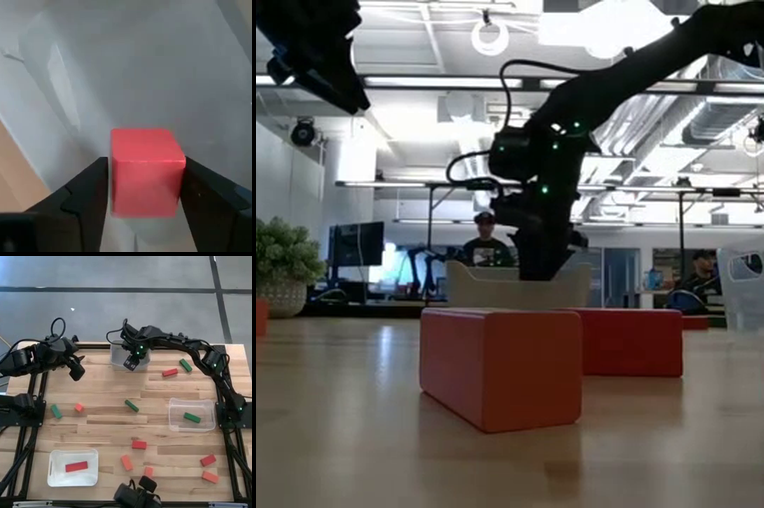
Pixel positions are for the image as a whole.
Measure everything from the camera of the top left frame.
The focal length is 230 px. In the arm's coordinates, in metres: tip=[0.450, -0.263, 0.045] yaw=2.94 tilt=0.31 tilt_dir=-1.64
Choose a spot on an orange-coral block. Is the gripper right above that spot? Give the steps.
Orange-coral block: at (147, 171)
Spot straight below the gripper: (145, 165)
Gap right in the image ≈ 0.000 m
Gap up in the image ≈ 0.002 m
Image right, in the arm's axes = (cos(yaw), sin(yaw)) = (cos(2.94), sin(2.94)) = (-0.980, 0.200)
Image up, in the arm's axes = (-sin(yaw), cos(yaw)) = (-0.200, -0.980)
Move = gap right * image right + gap up * image up = 0.000 * (-0.980, 0.200) + 0.002 * (-0.200, -0.980) = (0.000, -0.002) m
Goal = tip + move = (0.450, -0.263) + (0.000, -0.002) = (0.450, -0.265) m
Length of the move = sqrt(0.000^2 + (-0.002)^2) = 0.002 m
Lined up (within 0.02 m)? 0.002 < 0.02, so yes
